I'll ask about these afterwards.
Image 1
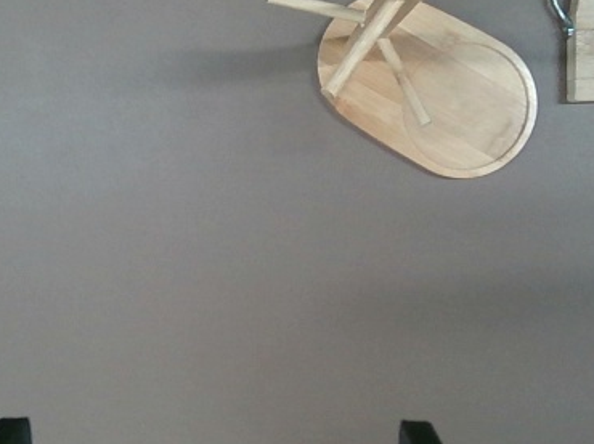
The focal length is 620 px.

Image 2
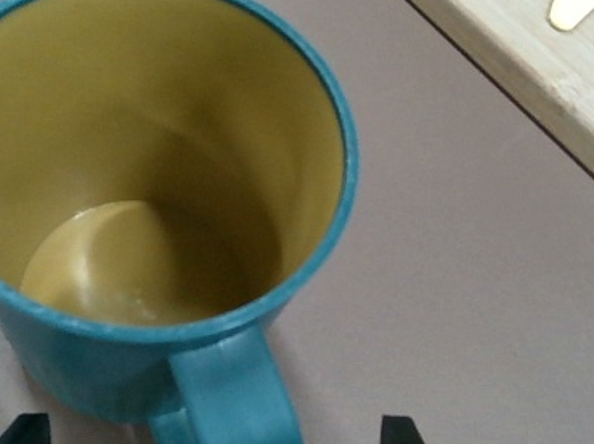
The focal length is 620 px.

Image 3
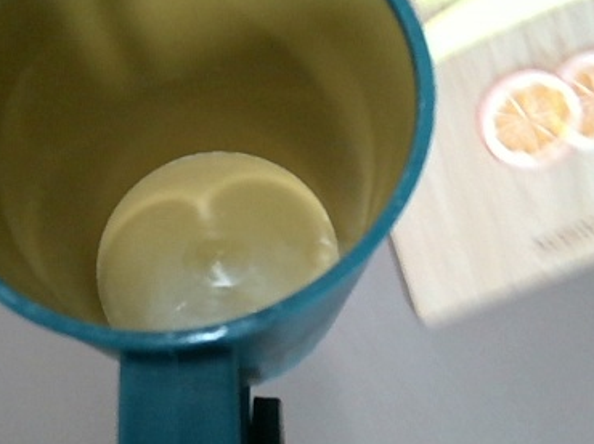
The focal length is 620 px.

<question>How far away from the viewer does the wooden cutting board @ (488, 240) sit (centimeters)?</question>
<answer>It's roughly 41.1 centimetres from the lens.</answer>
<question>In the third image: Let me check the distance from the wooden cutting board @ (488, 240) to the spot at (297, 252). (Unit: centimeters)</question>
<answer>Estimated: 25.9 centimetres.</answer>
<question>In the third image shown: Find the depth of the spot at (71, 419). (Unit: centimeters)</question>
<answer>41.5 centimetres or so.</answer>
